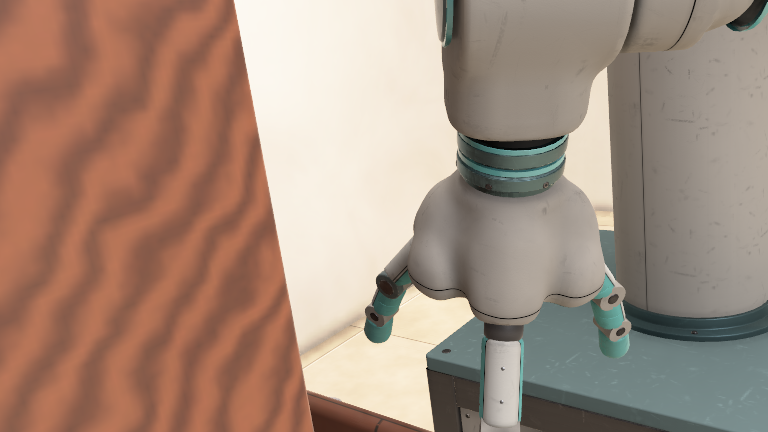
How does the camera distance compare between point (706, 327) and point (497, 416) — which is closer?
point (497, 416)

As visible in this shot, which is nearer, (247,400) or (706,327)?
(247,400)

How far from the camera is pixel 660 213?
714 mm

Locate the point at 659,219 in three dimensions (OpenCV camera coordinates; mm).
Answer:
(302, 4, 717)

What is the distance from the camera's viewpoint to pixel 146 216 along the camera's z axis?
0.197 metres

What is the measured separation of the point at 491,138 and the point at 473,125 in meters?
0.011

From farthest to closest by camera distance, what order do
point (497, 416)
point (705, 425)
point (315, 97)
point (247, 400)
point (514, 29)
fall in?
1. point (315, 97)
2. point (705, 425)
3. point (497, 416)
4. point (514, 29)
5. point (247, 400)

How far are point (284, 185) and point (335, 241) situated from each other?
0.691 feet

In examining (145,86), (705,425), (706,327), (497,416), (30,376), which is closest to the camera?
(30,376)

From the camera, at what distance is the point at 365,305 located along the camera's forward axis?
1.646m

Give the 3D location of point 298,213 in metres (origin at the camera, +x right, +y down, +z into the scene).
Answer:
(-0.190, -0.006, 1.448)

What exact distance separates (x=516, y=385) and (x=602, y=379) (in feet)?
1.153

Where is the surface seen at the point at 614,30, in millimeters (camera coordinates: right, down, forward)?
(101, -81, 286)

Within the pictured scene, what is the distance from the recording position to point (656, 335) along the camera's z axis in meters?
0.738

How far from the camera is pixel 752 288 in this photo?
28.34 inches

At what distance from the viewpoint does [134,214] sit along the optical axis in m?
0.194

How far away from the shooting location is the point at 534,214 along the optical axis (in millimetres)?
349

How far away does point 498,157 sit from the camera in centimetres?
33.3

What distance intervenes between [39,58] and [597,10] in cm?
21.6

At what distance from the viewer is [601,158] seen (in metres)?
2.176

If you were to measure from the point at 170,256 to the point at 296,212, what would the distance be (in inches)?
49.01

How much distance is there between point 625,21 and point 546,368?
49.4cm
